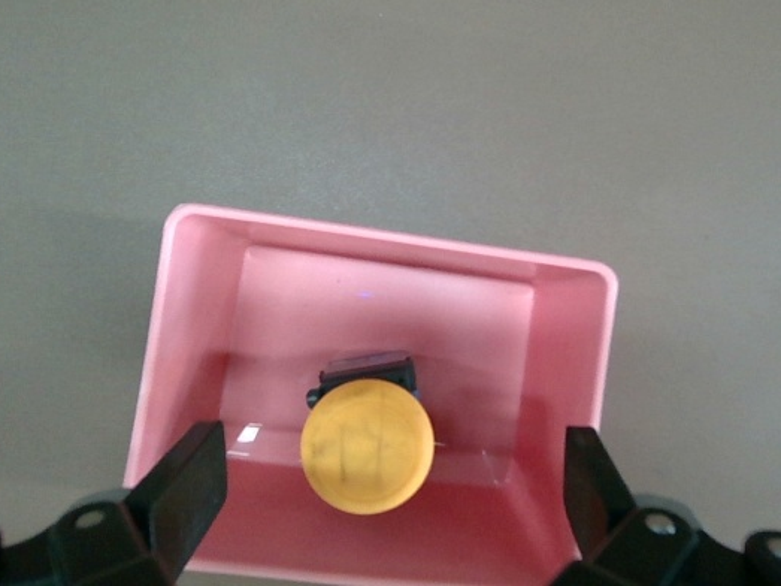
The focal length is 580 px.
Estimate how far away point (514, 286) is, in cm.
25.5
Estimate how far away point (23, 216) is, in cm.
23.8
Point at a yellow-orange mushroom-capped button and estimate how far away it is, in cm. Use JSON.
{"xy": [368, 447], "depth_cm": 16.7}
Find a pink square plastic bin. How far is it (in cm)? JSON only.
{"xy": [568, 334], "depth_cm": 21.6}
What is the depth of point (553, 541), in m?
0.205
